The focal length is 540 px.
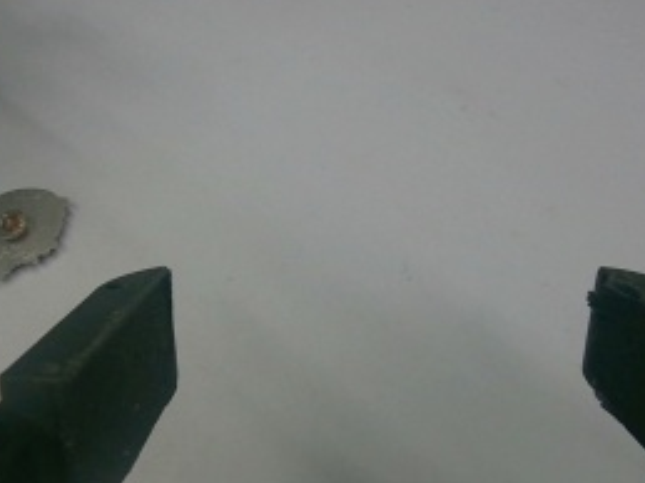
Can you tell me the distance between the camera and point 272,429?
0.15 meters

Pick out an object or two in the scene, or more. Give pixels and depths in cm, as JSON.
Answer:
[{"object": "pin", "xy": [18, 232], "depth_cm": 19.5}]

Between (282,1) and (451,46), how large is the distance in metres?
0.10

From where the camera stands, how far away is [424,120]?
23.7 centimetres

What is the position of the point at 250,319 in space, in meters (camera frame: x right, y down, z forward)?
(-0.024, 0.026, 0.178)

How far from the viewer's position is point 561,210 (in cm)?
20.5

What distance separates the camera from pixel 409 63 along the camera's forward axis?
10.32 inches

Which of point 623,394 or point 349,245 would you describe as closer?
point 623,394

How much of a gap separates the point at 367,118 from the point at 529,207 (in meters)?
0.08

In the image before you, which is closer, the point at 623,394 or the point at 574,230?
the point at 623,394

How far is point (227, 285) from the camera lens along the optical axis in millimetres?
186

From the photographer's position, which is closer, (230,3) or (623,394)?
(623,394)

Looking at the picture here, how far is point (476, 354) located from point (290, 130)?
0.402ft

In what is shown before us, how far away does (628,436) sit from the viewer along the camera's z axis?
0.15 m

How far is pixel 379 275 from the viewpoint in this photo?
188 mm

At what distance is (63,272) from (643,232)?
0.21m

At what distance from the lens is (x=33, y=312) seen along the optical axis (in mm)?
180

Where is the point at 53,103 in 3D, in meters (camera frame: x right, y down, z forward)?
(-0.121, -0.062, 0.246)
